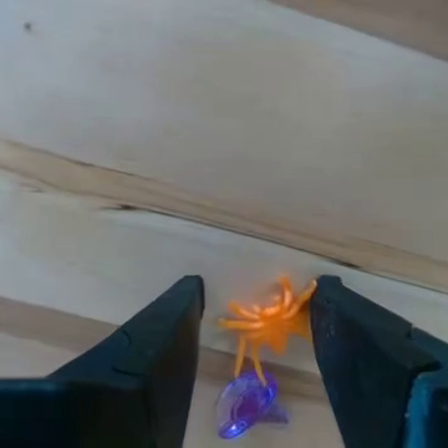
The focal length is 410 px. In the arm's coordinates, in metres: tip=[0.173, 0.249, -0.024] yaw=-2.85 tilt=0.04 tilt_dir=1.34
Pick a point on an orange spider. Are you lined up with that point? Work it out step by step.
Orange spider: at (269, 316)
Spot straight below the gripper: (258, 293)
Gap right in the picture ≈ 0.003 m
Gap up in the picture ≈ -0.006 m
Picture right, in the arm's axes = (cos(yaw), sin(yaw)) = (cos(-2.85), sin(-2.85)) = (-0.958, -0.287)
Picture up, in the arm's axes = (-sin(yaw), cos(yaw)) = (0.287, -0.958)
Move = gap right · picture right + gap up · picture up = 0.003 · (-0.958, -0.287) + (-0.006) · (0.287, -0.958) = (-0.005, 0.005) m
Target = tip + move = (0.173, 0.249) + (-0.005, 0.005) = (0.168, 0.254) m
Length of the move = √((-0.005)² + 0.005²) = 0.007 m
Lined up (within 0.02 m)? 0.007 < 0.02, so yes
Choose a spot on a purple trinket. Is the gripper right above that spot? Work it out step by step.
Purple trinket: at (248, 405)
Spot straight below the gripper: (258, 293)
Gap right in the picture ≈ -0.001 m
Gap up in the picture ≈ -0.038 m
Picture right, in the arm's axes = (cos(yaw), sin(yaw)) = (cos(-2.85), sin(-2.85)) = (-0.958, -0.287)
Picture up, in the arm's axes = (-sin(yaw), cos(yaw)) = (0.287, -0.958)
Move = gap right · picture right + gap up · picture up = -0.001 · (-0.958, -0.287) + (-0.038) · (0.287, -0.958) = (-0.010, 0.037) m
Target = tip + move = (0.173, 0.249) + (-0.010, 0.037) = (0.163, 0.286) m
Length of the move = √((-0.010)² + 0.037²) = 0.038 m
Lined up (within 0.02 m)? 0.038 ≥ 0.02, so no
